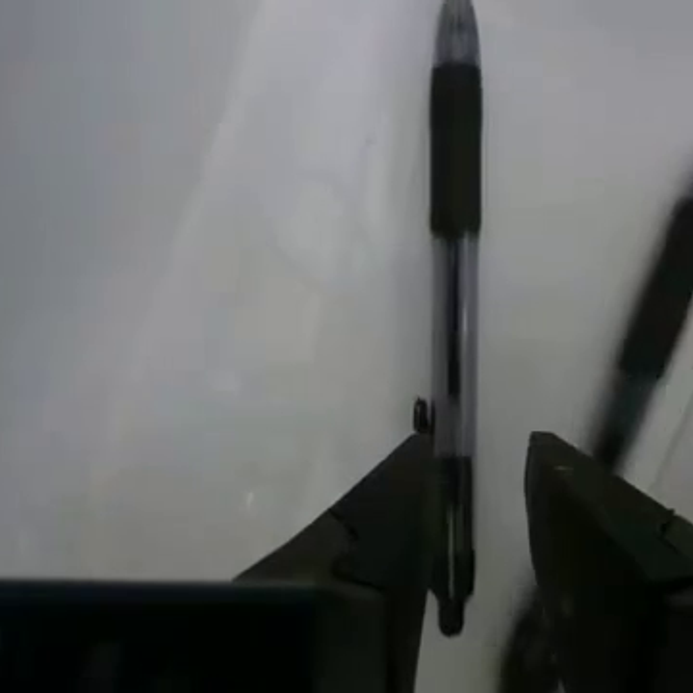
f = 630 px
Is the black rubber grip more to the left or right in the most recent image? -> right
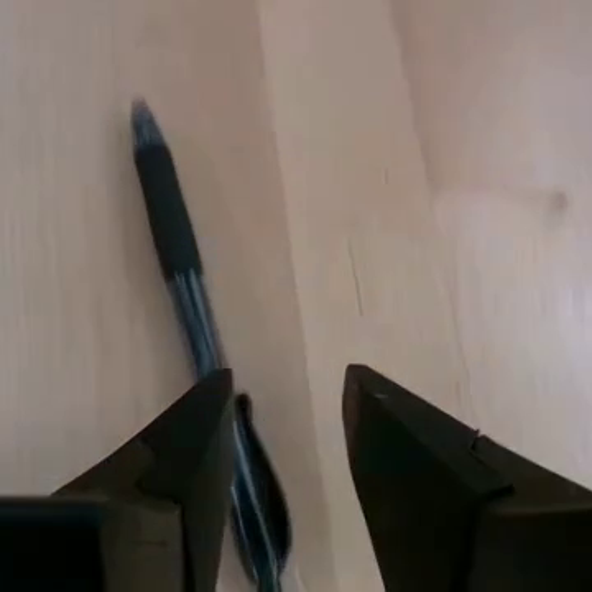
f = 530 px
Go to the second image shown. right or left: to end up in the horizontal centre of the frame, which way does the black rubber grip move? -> right
